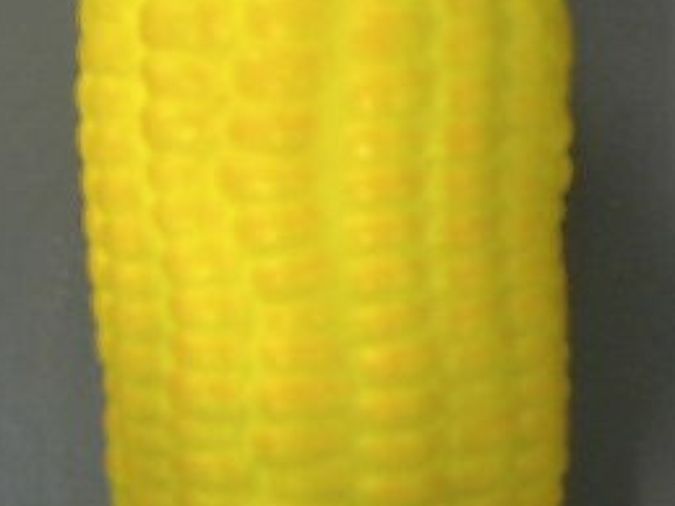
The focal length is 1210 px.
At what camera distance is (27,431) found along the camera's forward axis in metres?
0.167

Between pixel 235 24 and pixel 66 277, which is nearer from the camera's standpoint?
pixel 235 24

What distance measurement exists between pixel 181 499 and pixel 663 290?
83 mm

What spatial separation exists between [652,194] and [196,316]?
8.1 cm

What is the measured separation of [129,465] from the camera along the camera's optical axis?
0.127 m

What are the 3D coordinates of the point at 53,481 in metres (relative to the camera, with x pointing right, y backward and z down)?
(-0.040, -0.169, 0.032)

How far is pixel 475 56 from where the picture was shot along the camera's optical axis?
0.113 m

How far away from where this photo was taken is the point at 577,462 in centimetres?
17.8

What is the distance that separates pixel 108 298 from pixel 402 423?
33mm

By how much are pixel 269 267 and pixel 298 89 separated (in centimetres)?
1.7

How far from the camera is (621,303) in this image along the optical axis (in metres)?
0.174

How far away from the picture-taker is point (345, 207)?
0.370 ft

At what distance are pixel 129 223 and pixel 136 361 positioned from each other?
0.014 meters

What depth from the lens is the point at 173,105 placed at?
11.2 cm

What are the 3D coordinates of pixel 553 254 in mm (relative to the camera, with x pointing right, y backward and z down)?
(22, -125, 0)

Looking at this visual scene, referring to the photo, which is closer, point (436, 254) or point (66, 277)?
point (436, 254)

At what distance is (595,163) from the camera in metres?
0.170

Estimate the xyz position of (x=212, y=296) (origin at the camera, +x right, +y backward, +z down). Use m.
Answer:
(-0.012, -0.116, 0.004)

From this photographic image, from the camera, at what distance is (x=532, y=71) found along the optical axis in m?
0.118

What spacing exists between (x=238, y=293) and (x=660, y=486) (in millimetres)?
91

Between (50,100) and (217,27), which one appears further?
(50,100)
